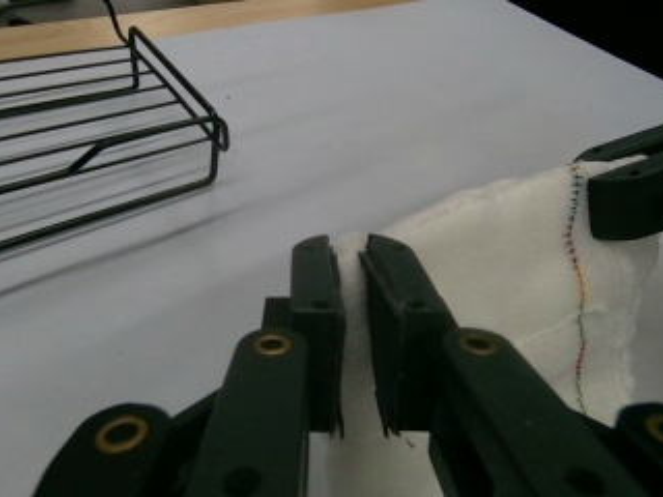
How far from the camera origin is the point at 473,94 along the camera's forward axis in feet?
1.300

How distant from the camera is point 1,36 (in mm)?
346

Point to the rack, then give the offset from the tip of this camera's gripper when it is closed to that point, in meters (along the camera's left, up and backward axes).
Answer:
(40, 133), offset (0.174, 0.075, -0.139)

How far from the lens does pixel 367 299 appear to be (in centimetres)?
9.6

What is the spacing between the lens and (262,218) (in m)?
0.245

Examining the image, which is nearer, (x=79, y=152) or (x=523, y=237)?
(x=523, y=237)

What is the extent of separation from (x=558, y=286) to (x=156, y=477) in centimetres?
12.0

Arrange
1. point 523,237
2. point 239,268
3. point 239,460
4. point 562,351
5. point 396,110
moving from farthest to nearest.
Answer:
point 396,110, point 239,268, point 562,351, point 523,237, point 239,460

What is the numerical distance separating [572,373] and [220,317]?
137mm

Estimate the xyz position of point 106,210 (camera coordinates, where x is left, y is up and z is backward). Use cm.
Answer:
(11.4, 2.0, -22.1)

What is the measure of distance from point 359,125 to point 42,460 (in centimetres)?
27.0

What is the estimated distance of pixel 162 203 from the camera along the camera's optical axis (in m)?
0.236

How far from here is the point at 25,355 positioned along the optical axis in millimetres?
168

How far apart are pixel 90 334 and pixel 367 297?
0.456 ft

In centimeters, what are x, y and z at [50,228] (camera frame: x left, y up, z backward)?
(13.5, 0.9, -20.7)

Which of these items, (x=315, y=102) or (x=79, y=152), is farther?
(x=315, y=102)

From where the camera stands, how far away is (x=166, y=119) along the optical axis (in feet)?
0.936

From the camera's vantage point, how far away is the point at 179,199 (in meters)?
0.241
